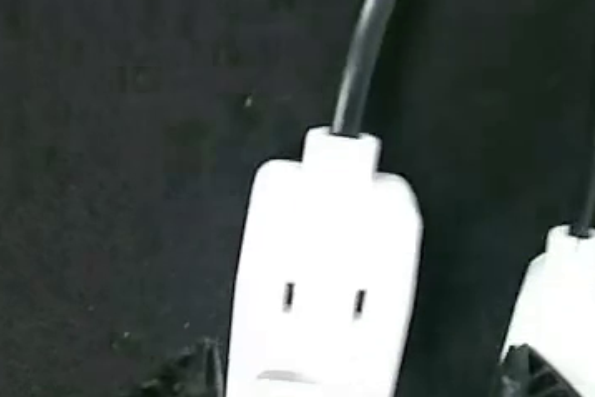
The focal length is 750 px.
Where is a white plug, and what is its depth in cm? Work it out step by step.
Position in the image: (326, 271)
Endpoints: (230, 361), (394, 386)
Span in the image = √((394 - 230)² + (386 - 361)²) = 166 px
Actual span ≈ 2.8 cm
Depth = focal length · actual span / span in the image = 750 · 2.8 / 166 = 12.7 cm
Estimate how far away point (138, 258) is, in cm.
14.2
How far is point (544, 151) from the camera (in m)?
0.130
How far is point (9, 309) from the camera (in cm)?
14.8
